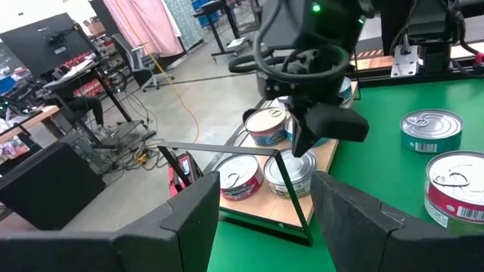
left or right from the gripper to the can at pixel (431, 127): Right.
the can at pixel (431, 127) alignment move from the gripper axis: Right: 29.7 cm, down: 6.4 cm.
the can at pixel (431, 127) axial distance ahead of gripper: 28.6 cm.
